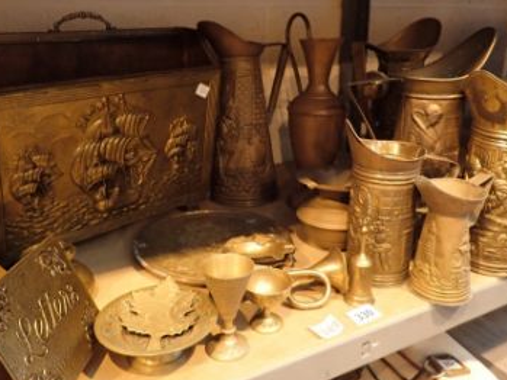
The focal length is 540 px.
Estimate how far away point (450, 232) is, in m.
0.708
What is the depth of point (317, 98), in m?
0.992
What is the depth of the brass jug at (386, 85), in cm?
98.9
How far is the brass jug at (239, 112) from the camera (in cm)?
97.6
